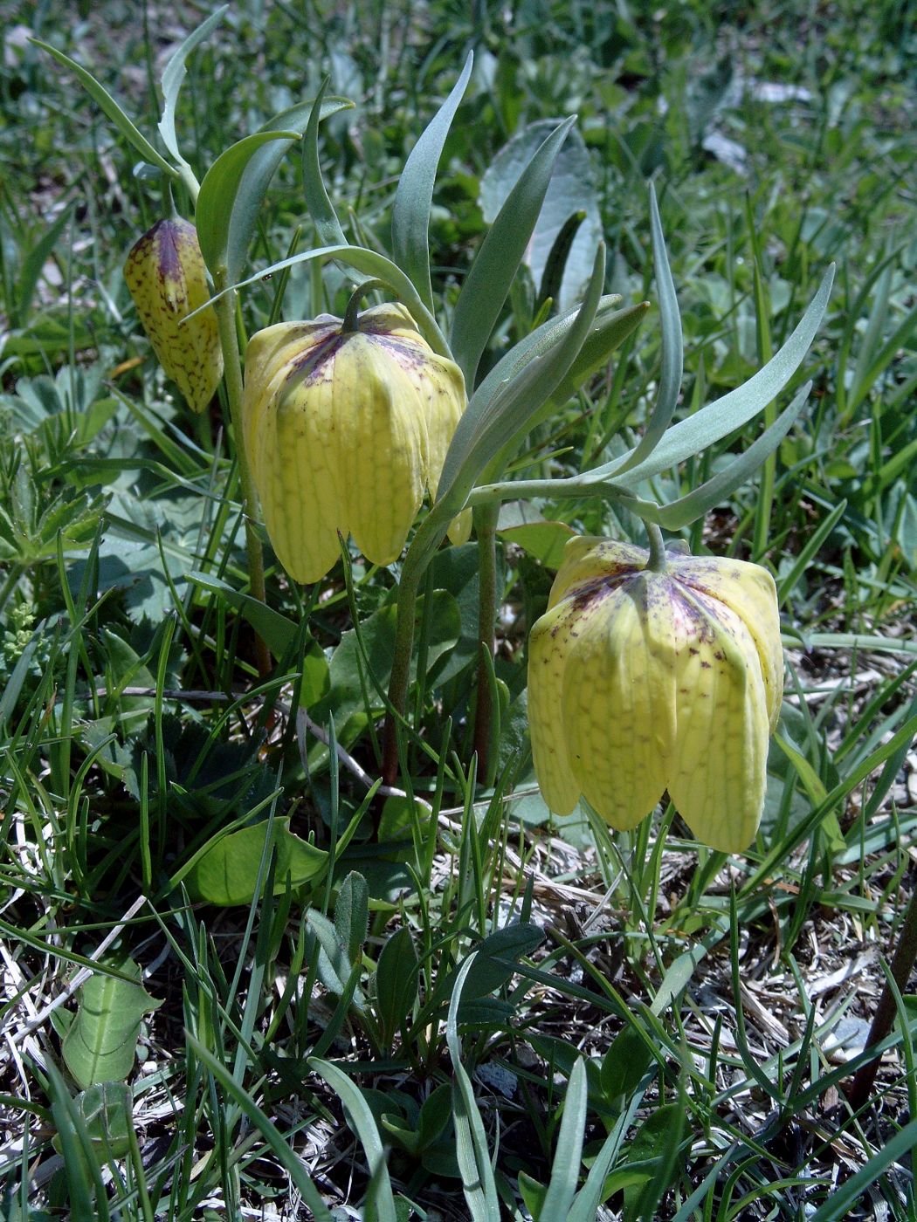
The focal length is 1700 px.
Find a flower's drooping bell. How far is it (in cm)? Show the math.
Pixel: (656, 689)
Opposite edges: (623, 545), (706, 843)
Apparent size = sqrt((706 - 623)^2 + (843 - 545)^2) = 309 px
Real size ≈ 4.1 cm
Depth = focal length * real size / apparent size = 1700 * 4.1 / 309 = 22.6 cm
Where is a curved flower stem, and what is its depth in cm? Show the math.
Pixel: (244, 470)
Opposite edges: (217, 277), (265, 672)
Apparent size = sqrt((265 - 217)^2 + (672 - 277)^2) = 398 px
Real size ≈ 6.6 cm
Depth = focal length * real size / apparent size = 1700 * 6.6 / 398 = 28.2 cm
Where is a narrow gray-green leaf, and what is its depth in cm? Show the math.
Pixel: (666, 344)
Opposite edges: (642, 461), (651, 185)
Apparent size = sqrt((651 - 642)^2 + (461 - 185)^2) = 276 px
Real size ≈ 3.7 cm
Depth = focal length * real size / apparent size = 1700 * 3.7 / 276 = 22.8 cm
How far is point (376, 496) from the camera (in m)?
0.238
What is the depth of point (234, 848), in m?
0.253
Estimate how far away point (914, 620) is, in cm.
35.6
